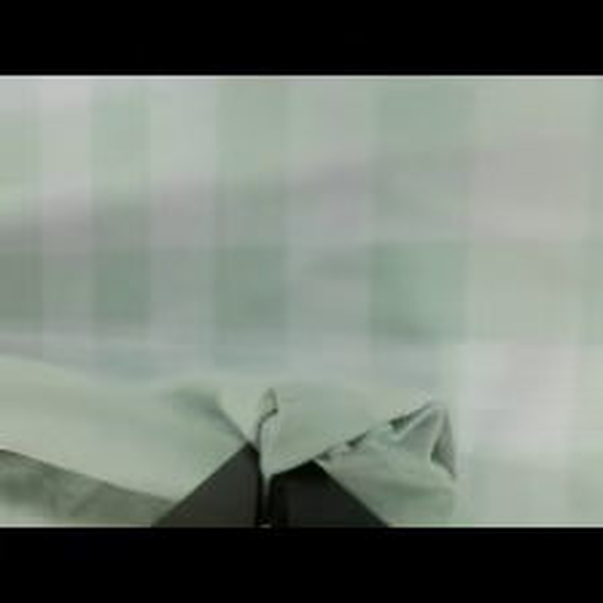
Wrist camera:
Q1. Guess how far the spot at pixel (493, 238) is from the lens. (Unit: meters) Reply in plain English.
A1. From the viewpoint of this photo, the spot at pixel (493, 238) is 0.235 meters away.

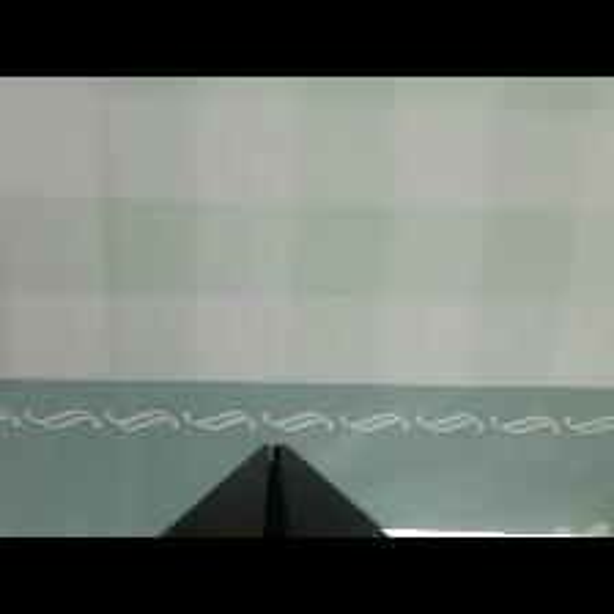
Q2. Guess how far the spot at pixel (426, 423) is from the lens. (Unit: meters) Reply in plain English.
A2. From the viewpoint of this photo, the spot at pixel (426, 423) is 0.309 meters away.

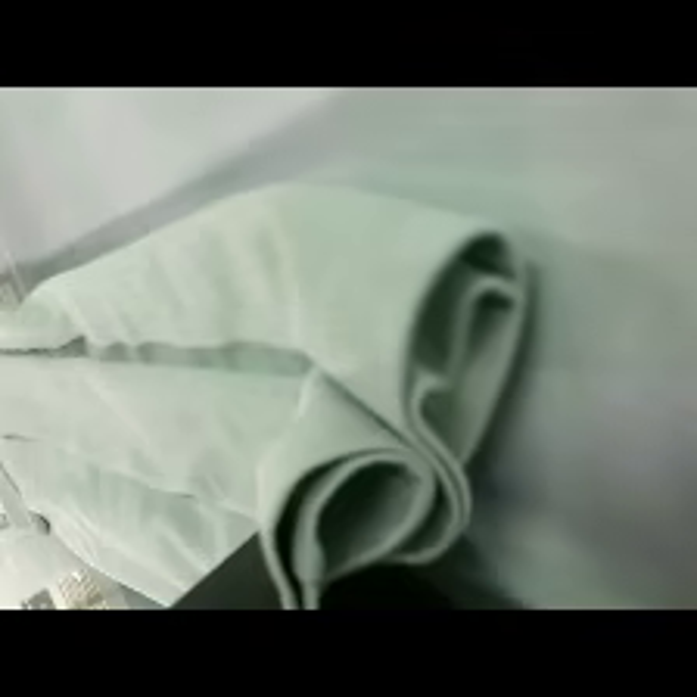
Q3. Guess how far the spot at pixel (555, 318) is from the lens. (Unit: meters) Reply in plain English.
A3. From the viewpoint of this photo, the spot at pixel (555, 318) is 0.121 meters away.

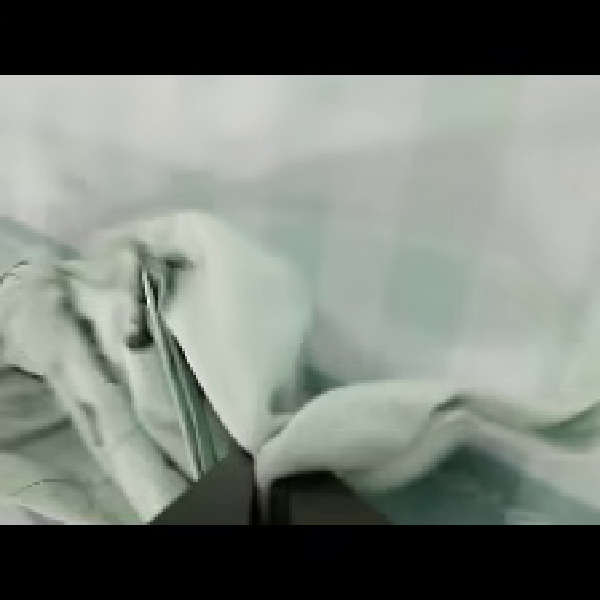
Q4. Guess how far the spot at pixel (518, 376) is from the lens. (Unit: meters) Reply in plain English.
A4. From the viewpoint of this photo, the spot at pixel (518, 376) is 0.263 meters away.

